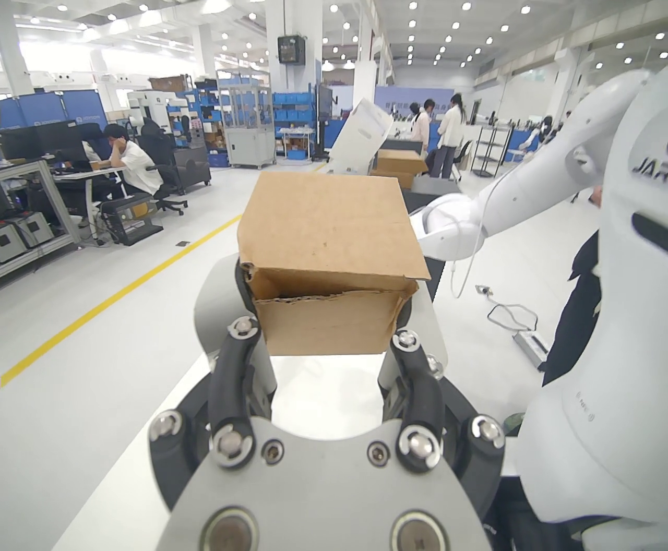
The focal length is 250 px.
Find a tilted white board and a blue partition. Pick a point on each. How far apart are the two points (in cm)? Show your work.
Tilted white board: at (365, 130), depth ≈ 115.8 cm
Blue partition: at (79, 106), depth ≈ 415.4 cm
Difference across the image ≈ 537.2 cm
Depth difference = 415.4 - 115.8 = 299.6 cm
Distance = √(difference across the image² + depth difference²) = √(537.2² + 299.6²) = 615.1 cm
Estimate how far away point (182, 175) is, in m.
3.875
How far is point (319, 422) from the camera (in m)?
0.509
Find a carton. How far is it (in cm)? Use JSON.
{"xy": [329, 235], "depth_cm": 10.7}
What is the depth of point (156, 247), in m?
2.596
